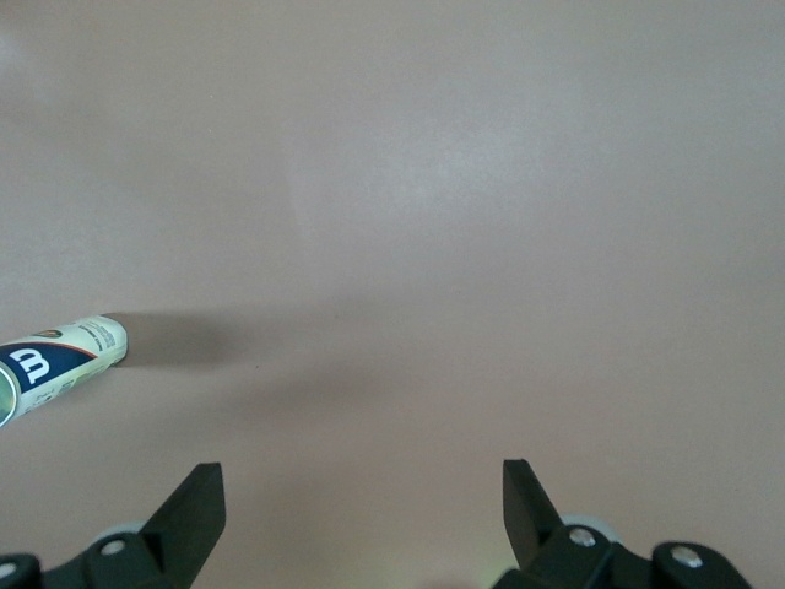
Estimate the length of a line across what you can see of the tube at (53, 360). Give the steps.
Physical span ≈ 6.6 cm
Endpoints: (39, 334), (68, 388)
Span in the image = sqrt((68 - 39)^2 + (388 - 334)^2) = 61 px
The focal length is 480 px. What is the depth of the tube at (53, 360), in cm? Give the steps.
Depth = focal length * physical span / span in the image = 480 * 6.6 / 61 = 51.9 cm
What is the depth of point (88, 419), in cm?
65.6
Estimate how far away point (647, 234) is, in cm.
63.9
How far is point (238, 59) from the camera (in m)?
0.59
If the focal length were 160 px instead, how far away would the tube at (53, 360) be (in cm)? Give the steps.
Depth = focal length * physical span / span in the image = 160 * 6.6 / 61 = 17.3 cm
